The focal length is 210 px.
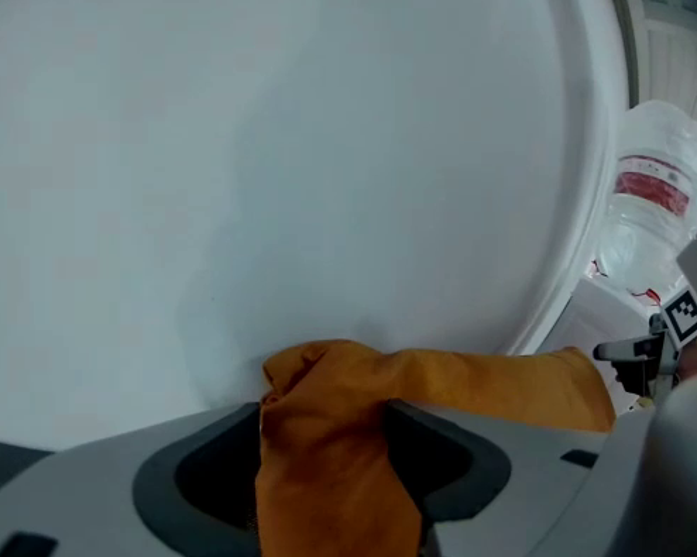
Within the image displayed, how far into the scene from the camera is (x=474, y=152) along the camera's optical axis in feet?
0.41

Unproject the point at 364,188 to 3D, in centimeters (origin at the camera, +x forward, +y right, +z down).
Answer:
(10.2, 0.8, -4.4)

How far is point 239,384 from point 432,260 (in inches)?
5.80

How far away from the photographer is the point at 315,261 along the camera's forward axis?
4.11 inches

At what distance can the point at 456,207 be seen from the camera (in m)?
0.13

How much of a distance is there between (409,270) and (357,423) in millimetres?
94

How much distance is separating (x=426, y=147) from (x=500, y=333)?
26.2cm

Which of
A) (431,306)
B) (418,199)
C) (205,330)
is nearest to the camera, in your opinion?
(205,330)

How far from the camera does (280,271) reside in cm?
9.8

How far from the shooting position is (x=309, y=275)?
106mm

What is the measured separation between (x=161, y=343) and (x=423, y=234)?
159 millimetres

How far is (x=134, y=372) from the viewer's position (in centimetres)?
7.6

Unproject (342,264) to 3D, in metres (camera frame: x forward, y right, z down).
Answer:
(0.112, -0.003, -0.007)

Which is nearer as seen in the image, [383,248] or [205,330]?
[205,330]

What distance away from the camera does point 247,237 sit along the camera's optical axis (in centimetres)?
8.6

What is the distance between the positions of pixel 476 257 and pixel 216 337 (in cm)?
19.0

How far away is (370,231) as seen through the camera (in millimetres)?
112

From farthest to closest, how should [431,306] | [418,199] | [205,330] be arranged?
[431,306], [418,199], [205,330]

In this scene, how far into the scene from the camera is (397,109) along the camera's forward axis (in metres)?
0.09

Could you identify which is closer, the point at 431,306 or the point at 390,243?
the point at 390,243

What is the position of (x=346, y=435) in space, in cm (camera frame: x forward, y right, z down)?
(7.8, 0.1, 6.7)

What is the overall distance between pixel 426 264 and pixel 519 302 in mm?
213
